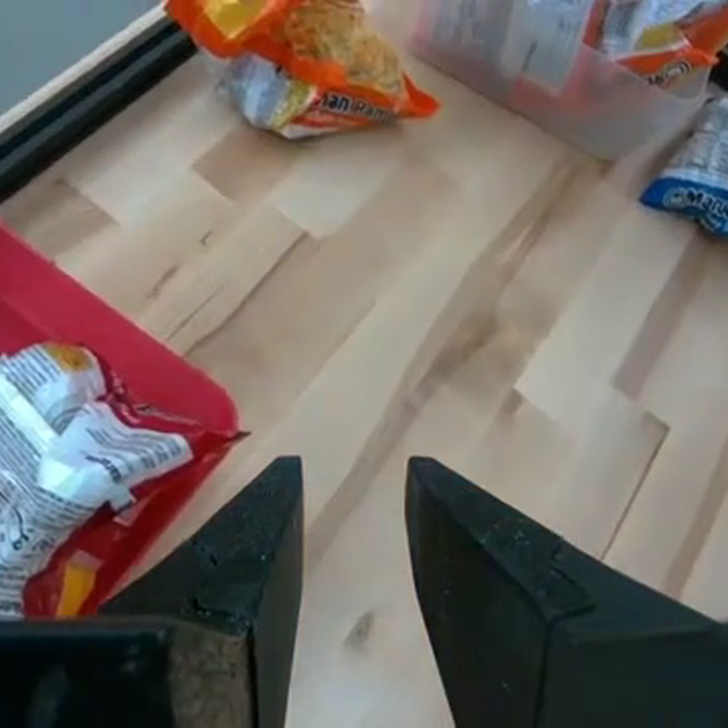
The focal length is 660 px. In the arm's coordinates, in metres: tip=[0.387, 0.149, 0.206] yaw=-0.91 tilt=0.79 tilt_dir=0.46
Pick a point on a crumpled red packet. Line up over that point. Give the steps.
Crumpled red packet: pixel (39, 464)
Going straight down, the gripper lands at: (232, 598)
Offset right in the image ~ -0.076 m
Offset up in the image ~ 0.035 m
Image right, in the arm's axes = (cos(yaw), sin(yaw)) = (cos(-0.91), sin(-0.91)) = (0.614, -0.790)
Image up, in the arm's axes = (-sin(yaw), cos(yaw)) = (0.790, 0.614)
Move = offset right * image right + offset up * image up = -0.076 * (0.614, -0.790) + 0.035 * (0.790, 0.614) = (-0.019, 0.082) m
New position = tip + move = (0.387, 0.149) + (-0.019, 0.082) = (0.368, 0.231) m
Distance to move = sqrt((-0.019)**2 + 0.082**2) = 0.084 m
Lined up to begin with (within 0.02 m)? 0.084 >= 0.02, so no
